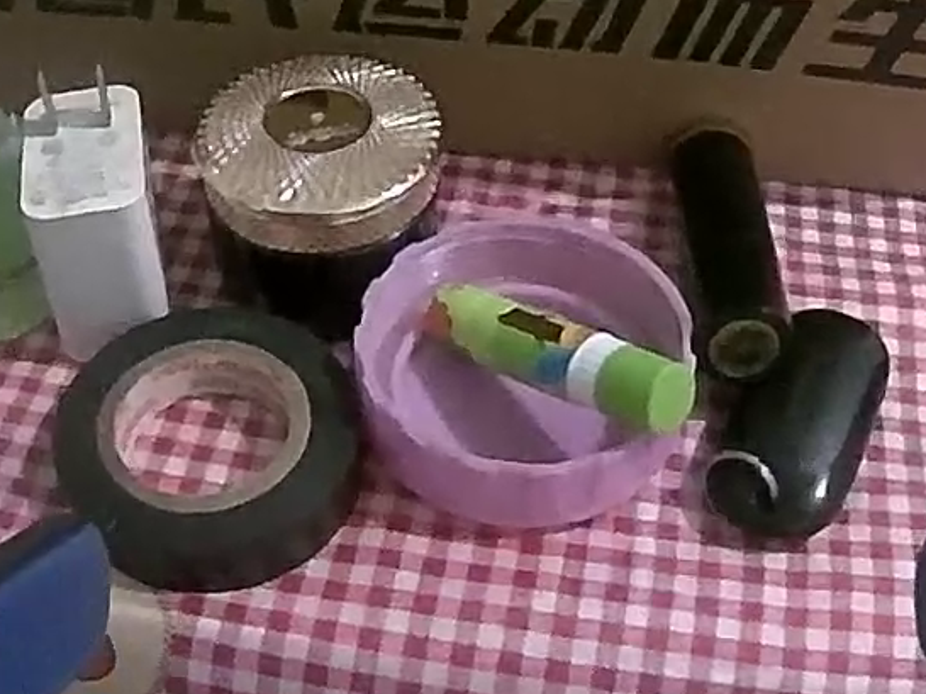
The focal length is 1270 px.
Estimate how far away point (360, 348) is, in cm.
27.4
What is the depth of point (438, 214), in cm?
33.5
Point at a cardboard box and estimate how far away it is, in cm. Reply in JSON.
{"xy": [453, 7], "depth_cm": 31.8}
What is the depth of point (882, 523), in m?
0.270
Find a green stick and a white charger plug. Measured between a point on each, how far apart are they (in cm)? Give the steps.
Green stick: pixel (565, 350), depth ≈ 26.4 cm
White charger plug: pixel (92, 212), depth ≈ 26.5 cm
Offset across the image ≈ 10.6 cm
Depth offset = 26.5 - 26.4 = 0.1 cm
Total distance = sqrt(offset across the image^2 + depth offset^2) = sqrt(10.6^2 + 0.1^2) = 10.6 cm
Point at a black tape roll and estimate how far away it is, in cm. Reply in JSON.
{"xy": [209, 528], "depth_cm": 24.9}
